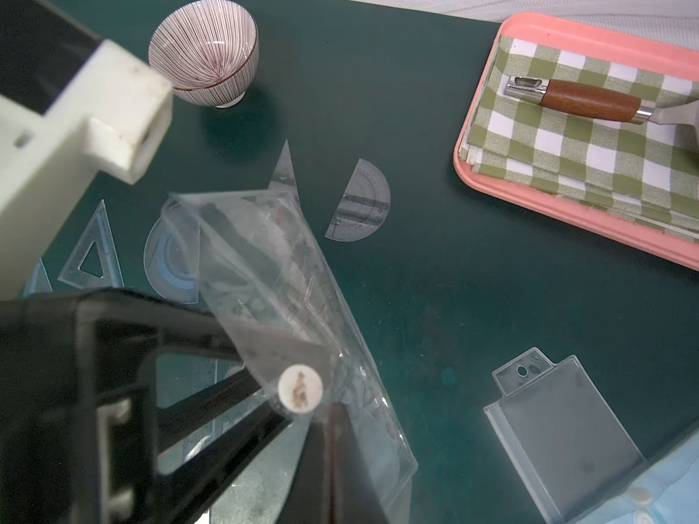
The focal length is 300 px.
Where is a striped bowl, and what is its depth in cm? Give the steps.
Pixel: (203, 43)
Opposite edges: (159, 26), (254, 73)
Apparent size = sqrt((254 - 159)**2 + (73 - 26)**2) = 106 px
True size ~ 11.5 cm
Distance = focal length * true size / apparent size = 300 * 11.5 / 106 = 32.5 cm
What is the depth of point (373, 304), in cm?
27.2
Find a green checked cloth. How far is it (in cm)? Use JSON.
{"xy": [633, 170], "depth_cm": 28.1}
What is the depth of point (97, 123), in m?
0.078
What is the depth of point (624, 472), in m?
0.222
